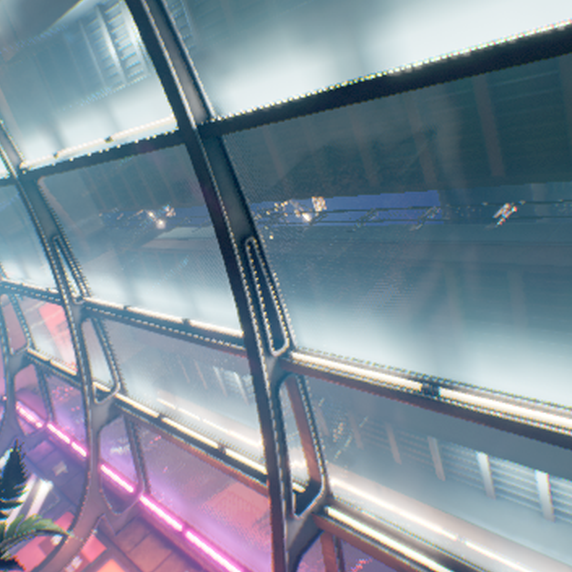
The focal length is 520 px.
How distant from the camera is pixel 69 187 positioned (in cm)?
2711

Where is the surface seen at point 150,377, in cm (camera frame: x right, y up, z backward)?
(-867, -577, -3197)

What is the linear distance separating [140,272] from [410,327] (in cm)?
1696

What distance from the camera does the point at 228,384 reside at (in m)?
28.7

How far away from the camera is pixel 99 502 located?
1375 centimetres

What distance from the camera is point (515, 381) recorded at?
15820 mm

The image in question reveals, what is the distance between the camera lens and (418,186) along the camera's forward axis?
15151 millimetres

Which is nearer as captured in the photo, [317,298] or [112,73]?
[317,298]

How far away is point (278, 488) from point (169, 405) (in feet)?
81.9

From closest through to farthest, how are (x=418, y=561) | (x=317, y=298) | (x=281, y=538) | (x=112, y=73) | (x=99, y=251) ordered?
(x=418, y=561) < (x=281, y=538) < (x=317, y=298) < (x=112, y=73) < (x=99, y=251)

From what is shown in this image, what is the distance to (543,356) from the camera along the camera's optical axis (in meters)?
15.7

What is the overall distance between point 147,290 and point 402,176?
18.6m

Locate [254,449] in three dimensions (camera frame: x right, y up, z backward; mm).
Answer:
(-1781, -8280, -26729)

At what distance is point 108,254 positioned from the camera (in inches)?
1133

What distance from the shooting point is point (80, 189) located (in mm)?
27606

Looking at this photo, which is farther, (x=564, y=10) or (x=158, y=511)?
(x=158, y=511)

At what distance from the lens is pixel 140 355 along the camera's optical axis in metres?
31.3

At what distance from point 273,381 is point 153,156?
1696cm

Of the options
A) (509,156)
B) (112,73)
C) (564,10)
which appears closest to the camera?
(564,10)

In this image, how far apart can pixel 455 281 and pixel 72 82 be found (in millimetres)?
20047

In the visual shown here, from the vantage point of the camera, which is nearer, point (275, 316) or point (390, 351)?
point (275, 316)

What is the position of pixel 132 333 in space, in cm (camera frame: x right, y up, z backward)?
(-933, -287, -3027)

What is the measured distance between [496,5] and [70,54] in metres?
19.1
